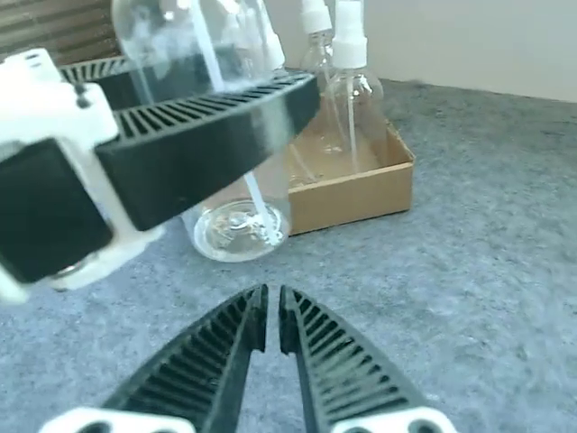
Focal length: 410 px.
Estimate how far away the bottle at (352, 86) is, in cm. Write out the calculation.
Real size: about 3.7 cm
Endpoints: (327, 86), (381, 86)
Size in pixels = 381 - 327 = 54 px
Depth = focal length * real size / size in pixels = 410 * 3.7 / 54 = 28.1 cm
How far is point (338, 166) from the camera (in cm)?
36.4
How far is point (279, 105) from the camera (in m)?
0.107
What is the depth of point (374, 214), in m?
0.300
